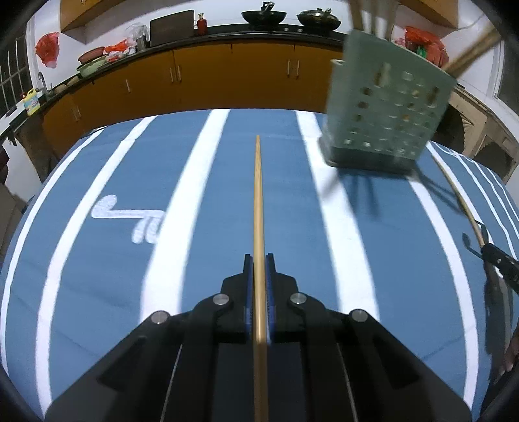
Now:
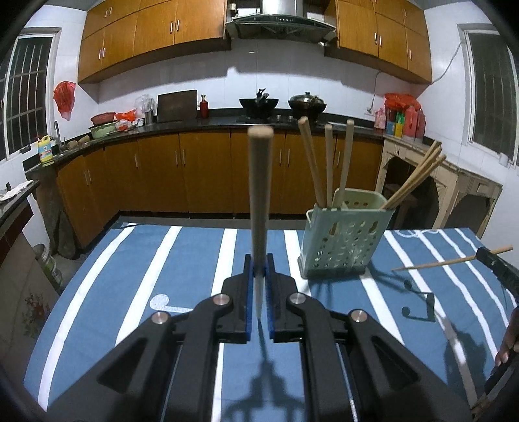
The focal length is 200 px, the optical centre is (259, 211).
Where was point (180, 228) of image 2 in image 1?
[155, 117]
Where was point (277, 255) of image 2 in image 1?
[285, 136]
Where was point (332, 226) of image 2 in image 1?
[379, 70]
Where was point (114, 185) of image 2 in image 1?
[107, 116]
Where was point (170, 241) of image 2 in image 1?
[138, 132]
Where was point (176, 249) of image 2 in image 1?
[143, 138]
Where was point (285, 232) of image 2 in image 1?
[298, 113]
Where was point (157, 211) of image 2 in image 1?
hidden
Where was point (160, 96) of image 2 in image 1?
[152, 22]
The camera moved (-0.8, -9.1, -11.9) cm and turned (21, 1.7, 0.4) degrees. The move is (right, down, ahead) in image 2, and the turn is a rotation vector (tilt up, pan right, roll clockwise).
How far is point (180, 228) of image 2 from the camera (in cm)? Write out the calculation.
Same point in image 1: (155, 117)
Lens distortion: too large to triangulate
Estimated depth ≈ 44.1 cm
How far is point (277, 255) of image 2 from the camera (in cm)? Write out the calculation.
Same point in image 1: (285, 136)
Lens distortion: too large to triangulate
Estimated depth ≈ 37.9 cm
